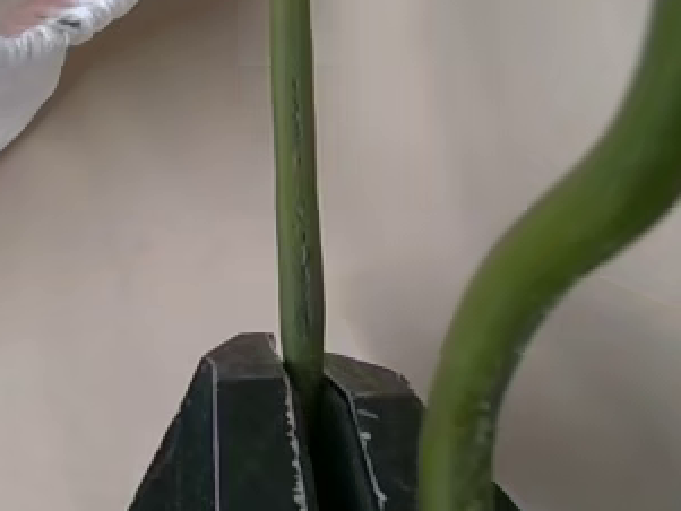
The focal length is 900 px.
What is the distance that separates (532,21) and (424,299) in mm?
38

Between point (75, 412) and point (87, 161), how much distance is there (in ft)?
0.142

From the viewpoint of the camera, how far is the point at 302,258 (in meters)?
0.094

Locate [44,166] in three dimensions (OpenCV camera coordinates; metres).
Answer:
(-0.050, -0.015, 0.147)

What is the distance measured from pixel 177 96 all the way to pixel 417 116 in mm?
36

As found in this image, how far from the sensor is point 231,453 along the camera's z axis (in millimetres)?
67

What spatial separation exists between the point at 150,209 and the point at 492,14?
56mm

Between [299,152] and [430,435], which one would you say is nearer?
[430,435]

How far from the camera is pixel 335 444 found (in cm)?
7.4

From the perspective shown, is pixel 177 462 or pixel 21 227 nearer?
pixel 177 462

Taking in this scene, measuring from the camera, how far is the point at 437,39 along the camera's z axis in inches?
4.83

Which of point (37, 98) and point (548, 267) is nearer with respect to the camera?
point (548, 267)

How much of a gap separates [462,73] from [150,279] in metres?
0.055

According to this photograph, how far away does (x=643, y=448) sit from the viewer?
113 millimetres

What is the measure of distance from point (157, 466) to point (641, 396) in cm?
6.6

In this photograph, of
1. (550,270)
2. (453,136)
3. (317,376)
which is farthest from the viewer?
(453,136)

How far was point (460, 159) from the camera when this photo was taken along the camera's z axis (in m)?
0.121

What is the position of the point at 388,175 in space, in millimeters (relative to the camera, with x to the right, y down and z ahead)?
(6, -11, 124)

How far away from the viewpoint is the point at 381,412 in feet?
0.239

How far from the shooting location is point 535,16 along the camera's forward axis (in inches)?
4.63

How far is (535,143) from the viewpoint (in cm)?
11.8

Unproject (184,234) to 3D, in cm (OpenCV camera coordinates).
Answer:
(-2.4, -0.3, 13.4)

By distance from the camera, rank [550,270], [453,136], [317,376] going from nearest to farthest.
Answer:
[550,270] → [317,376] → [453,136]
